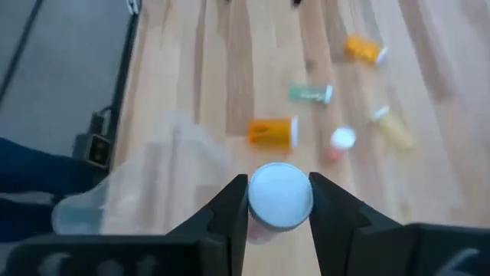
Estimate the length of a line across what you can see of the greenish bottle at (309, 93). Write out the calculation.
Physical size ~ 6.7 cm
Edge pixels: (288, 93), (331, 94)
Apparent size = sqrt((331 - 288)**2 + (94 - 93)**2) = 43 px
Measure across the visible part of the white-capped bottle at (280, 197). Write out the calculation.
Physical size ~ 2.7 cm
Edge pixels: (280, 162), (280, 232)
Apparent size = 232 - 162 = 70 px
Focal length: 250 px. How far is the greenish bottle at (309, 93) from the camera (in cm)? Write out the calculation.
Distance from the camera = focal length * physical size / apparent size = 250 * 6.7 / 43 = 39.0 cm
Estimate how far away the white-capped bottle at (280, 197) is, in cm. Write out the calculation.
Distance from the camera = focal length * physical size / apparent size = 250 * 2.7 / 70 = 9.6 cm
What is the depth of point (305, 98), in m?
0.395
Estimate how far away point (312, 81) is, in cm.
40.5
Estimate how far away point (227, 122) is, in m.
0.400
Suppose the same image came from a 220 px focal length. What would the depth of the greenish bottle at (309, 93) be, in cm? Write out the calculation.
Distance from the camera = focal length * physical size / apparent size = 220 * 6.7 / 43 = 34.3 cm
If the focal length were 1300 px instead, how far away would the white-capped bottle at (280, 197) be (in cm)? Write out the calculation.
Distance from the camera = focal length * physical size / apparent size = 1300 * 2.7 / 70 = 50.1 cm
